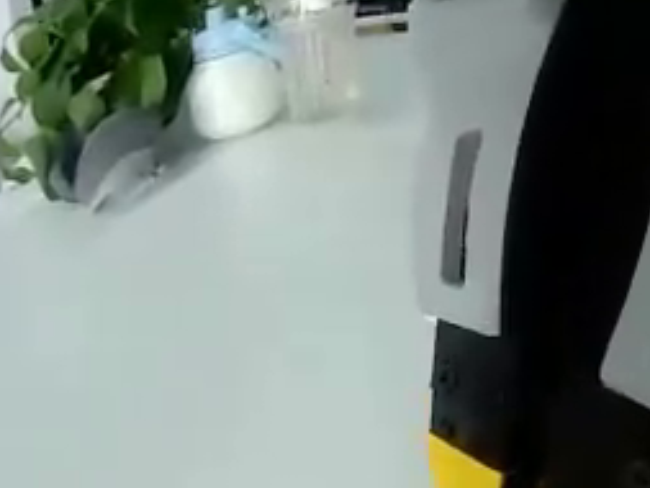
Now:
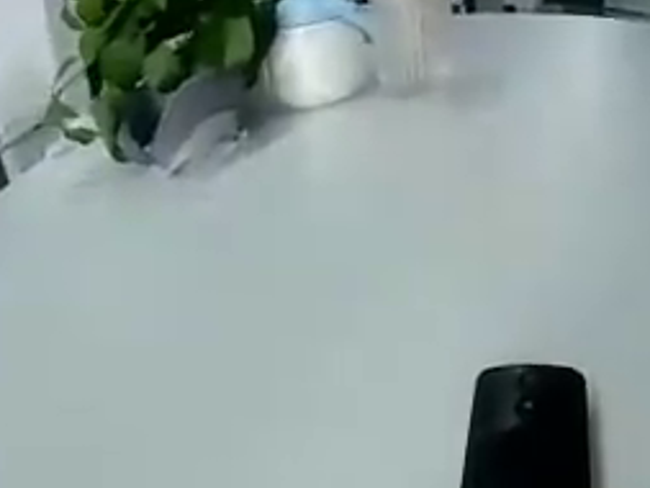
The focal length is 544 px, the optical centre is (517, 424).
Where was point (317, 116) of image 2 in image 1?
[232, 146]
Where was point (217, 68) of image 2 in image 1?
[134, 107]
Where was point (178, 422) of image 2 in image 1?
[54, 456]
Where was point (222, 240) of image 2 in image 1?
[116, 280]
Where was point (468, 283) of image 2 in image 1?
[302, 316]
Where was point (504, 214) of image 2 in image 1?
[357, 242]
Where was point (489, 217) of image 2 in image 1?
[342, 245]
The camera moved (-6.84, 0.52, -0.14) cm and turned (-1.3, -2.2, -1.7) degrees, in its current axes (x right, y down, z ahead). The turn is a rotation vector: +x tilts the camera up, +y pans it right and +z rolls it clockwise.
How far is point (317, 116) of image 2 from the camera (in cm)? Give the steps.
Same point in image 1: (232, 146)
Lens distortion: too large to triangulate
Estimated depth: about 43.3 cm
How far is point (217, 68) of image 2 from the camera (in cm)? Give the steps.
Same point in image 1: (134, 107)
Lens distortion: too large to triangulate
Estimated depth: about 36.3 cm
